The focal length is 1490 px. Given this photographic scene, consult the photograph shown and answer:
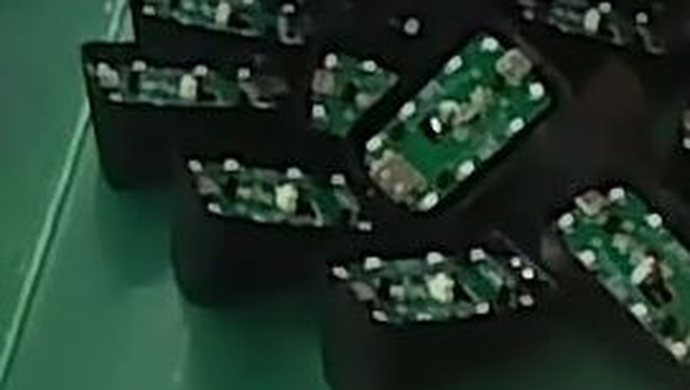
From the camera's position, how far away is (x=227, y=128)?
48.6 cm

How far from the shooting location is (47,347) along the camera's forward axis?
456 mm

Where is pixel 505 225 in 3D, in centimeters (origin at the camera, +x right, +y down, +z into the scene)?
(4.9, 0.9, 44.9)

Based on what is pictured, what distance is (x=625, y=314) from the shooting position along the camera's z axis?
0.42 m

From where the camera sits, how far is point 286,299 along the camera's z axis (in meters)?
0.45

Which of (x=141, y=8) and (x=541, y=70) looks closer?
(x=541, y=70)

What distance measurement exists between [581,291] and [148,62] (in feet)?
0.58

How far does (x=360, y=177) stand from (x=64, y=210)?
0.11 m

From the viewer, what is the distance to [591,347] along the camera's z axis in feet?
1.38

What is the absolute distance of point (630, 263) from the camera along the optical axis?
1.406 feet

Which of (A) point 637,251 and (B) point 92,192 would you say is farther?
(B) point 92,192

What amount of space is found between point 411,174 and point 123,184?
100 millimetres

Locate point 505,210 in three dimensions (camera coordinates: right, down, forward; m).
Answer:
(0.049, 0.005, 0.452)

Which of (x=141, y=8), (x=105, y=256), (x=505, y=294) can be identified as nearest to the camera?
(x=505, y=294)

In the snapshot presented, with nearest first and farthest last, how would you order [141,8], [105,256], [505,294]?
1. [505,294]
2. [105,256]
3. [141,8]

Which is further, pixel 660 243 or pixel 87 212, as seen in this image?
pixel 87 212

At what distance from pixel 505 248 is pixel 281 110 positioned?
0.10m

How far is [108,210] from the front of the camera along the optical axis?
1.625 ft

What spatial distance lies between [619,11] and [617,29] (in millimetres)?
11

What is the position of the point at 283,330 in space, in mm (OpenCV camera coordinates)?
(-18, 40, 445)

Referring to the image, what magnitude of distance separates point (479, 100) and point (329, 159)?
0.05 metres

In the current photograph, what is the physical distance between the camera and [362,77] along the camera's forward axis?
1.616 ft

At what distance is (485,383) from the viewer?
0.42m
